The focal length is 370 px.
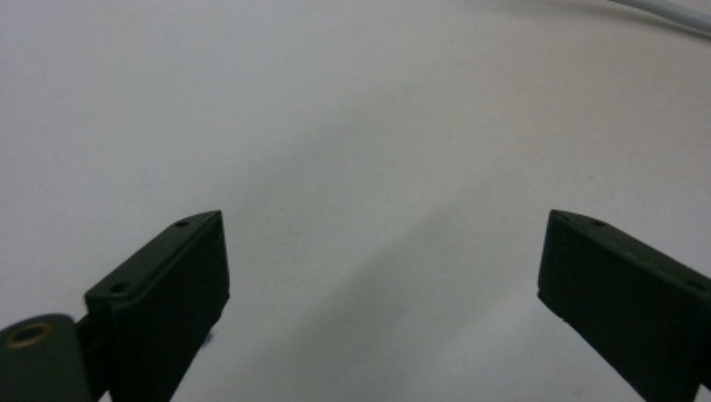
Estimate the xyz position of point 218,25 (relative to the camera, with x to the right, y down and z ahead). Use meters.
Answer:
(-0.084, -0.108, 0.222)

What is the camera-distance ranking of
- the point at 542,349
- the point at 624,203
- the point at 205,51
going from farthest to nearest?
the point at 205,51
the point at 624,203
the point at 542,349

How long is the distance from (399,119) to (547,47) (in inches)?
3.81

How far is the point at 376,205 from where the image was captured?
168 mm

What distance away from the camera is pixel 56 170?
184 mm

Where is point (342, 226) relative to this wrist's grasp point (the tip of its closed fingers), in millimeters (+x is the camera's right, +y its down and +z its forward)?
(-15, 4, 50)

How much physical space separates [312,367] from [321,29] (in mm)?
184

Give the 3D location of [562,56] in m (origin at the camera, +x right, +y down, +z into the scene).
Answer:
(0.114, -0.080, 0.199)

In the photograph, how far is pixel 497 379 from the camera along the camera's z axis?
0.136 metres

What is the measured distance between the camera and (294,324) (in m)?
0.148

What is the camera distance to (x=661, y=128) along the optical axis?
0.178 m

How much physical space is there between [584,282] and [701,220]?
0.127m

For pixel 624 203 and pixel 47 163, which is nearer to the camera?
pixel 624 203

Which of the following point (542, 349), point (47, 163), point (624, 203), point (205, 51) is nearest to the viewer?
point (542, 349)

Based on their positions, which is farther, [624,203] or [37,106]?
[37,106]

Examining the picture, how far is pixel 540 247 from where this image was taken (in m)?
0.156

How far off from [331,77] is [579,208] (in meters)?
0.140

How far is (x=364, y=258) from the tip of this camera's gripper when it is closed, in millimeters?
48

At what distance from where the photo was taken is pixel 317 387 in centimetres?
13.8

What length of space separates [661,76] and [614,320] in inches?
7.19

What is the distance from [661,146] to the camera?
173 millimetres

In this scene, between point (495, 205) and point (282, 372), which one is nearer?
point (282, 372)

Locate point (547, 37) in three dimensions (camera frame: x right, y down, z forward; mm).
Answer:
(109, -93, 205)

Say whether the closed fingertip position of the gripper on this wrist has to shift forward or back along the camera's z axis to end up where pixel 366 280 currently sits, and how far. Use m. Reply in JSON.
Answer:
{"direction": "forward", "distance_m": 0.040}

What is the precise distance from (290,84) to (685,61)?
21.2cm

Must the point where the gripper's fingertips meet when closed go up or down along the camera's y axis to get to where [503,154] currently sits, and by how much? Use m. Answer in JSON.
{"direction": "up", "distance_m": 0.030}

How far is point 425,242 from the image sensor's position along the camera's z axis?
160 millimetres
